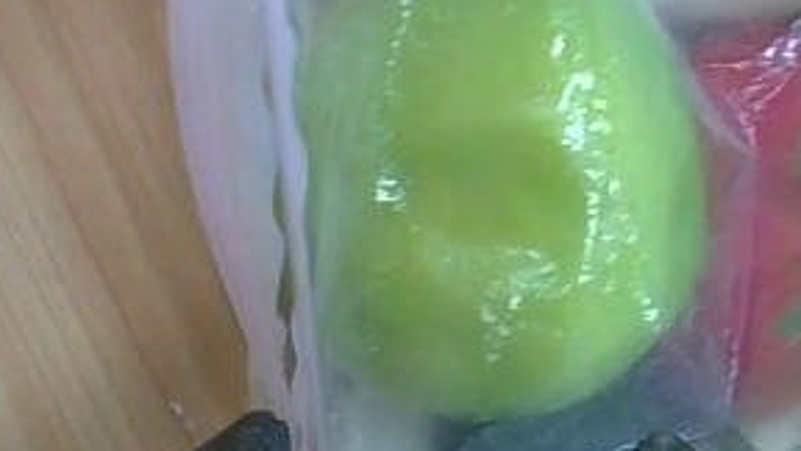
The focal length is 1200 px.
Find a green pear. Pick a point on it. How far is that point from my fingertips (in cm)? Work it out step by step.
Where the fingertips would meet: pixel (457, 444), depth ≈ 14.9 cm
Green pear: pixel (504, 201), depth ≈ 16.0 cm
Forward = object depth - fingertip depth = 16.0 - 14.9 = 1.1 cm
Right of the fingertips ≈ 0.6 cm
Down from the fingertips ≈ -3.1 cm
Total distance = √(forward² + right² + down²) = √(1.1² + 0.6² + (-3.1)²) = 3.3 cm
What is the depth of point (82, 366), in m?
0.221
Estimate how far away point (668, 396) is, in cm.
17.4
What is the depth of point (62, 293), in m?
0.219
